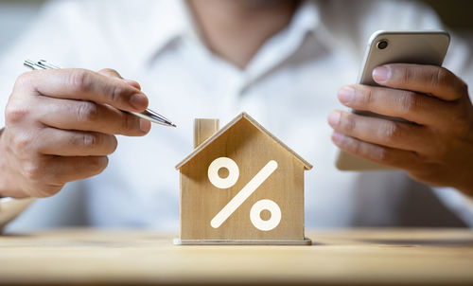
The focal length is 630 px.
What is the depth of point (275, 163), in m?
0.518
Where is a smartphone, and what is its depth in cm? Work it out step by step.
Position in the image: (394, 54)
Edge pixels: (341, 169), (417, 30)
Span in the image = √((417 - 341)² + (169 - 30)²) = 158 px
Real span ≈ 13.1 cm
Distance = focal length · real span / span in the image = 630 · 13.1 / 158 = 52.2 cm
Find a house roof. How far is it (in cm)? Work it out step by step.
Position in the image: (232, 124)
Edge pixels: (176, 165), (311, 165)
Span in the image = 311 - 176 = 135 px
Real span ≈ 11.1 cm
Distance = focal length · real span / span in the image = 630 · 11.1 / 135 = 51.8 cm
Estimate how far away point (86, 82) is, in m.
0.500
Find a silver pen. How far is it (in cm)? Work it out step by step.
Position in the image: (142, 115)
Edge pixels: (26, 60), (174, 126)
Span in the image = √((174 - 26)² + (126 - 60)²) = 162 px
Real span ≈ 13.4 cm
Distance = focal length · real span / span in the image = 630 · 13.4 / 162 = 52.1 cm
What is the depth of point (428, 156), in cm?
61.2
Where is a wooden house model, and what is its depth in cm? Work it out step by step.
Position in the image: (240, 187)
Edge pixels: (194, 140), (308, 243)
Span in the image = √((308 - 194)² + (243 - 140)²) = 154 px
Real span ≈ 12.6 cm
Distance = focal length · real span / span in the image = 630 · 12.6 / 154 = 51.5 cm
